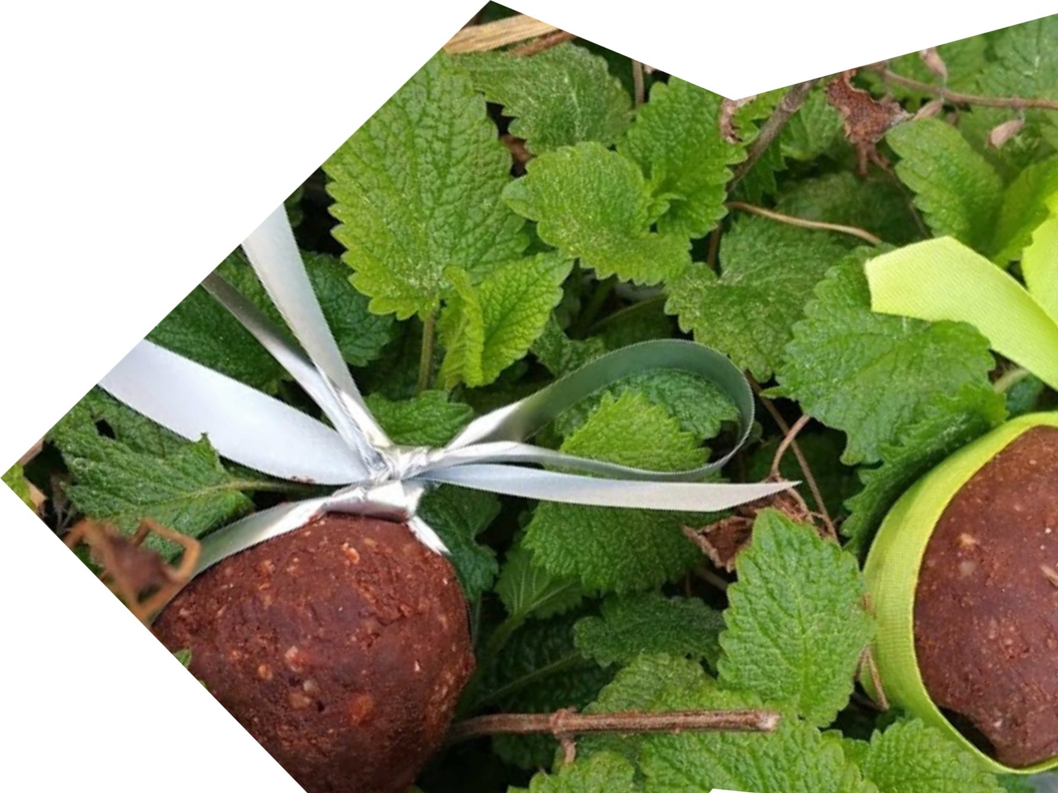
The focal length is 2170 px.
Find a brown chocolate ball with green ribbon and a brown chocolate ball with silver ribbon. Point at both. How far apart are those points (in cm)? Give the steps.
Brown chocolate ball with green ribbon: at (1028, 592), depth ≈ 29.8 cm
Brown chocolate ball with silver ribbon: at (333, 652), depth ≈ 28.5 cm
Offset in the image plane ≈ 9.3 cm
Depth offset = 29.8 − 28.5 = 1.3 cm
Distance = √(offset in the image plane² + depth offset²) = √(9.3² + 1.3²) = 9.4 cm
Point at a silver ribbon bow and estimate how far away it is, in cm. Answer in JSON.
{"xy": [374, 450], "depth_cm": 30.0}
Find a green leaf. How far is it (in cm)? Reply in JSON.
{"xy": [423, 193], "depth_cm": 31.0}
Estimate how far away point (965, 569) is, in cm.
30.0
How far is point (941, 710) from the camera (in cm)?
30.7
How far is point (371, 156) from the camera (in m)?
0.308
